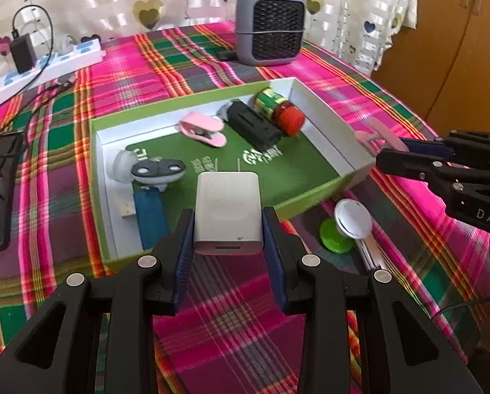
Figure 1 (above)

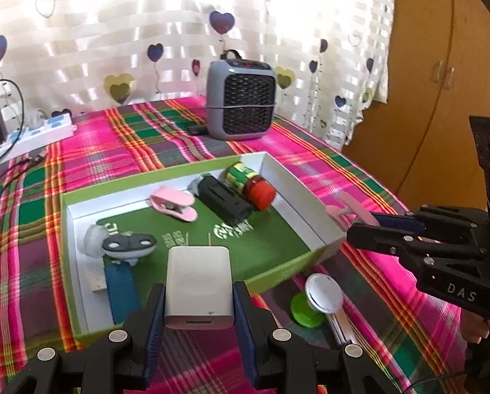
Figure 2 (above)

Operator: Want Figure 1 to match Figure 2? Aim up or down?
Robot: up
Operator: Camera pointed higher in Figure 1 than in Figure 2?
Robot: no
